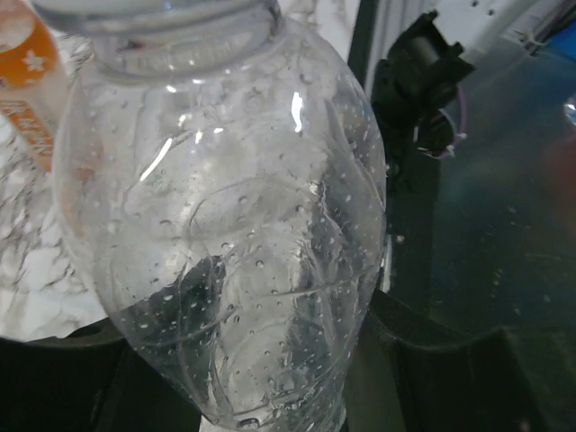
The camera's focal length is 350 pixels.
(1) From where this photo was taken, how far away is pixel (537,95)? Roughly is fine.
Solution: Estimated at 60 cm.
(2) Find the distance between pixel (36,291) and the camera. Roughly is fine.
Solution: Around 34 cm.
(3) Guess how far pixel (144,365) is from the lens. Roughly is fine.
Solution: It's 7 cm away.
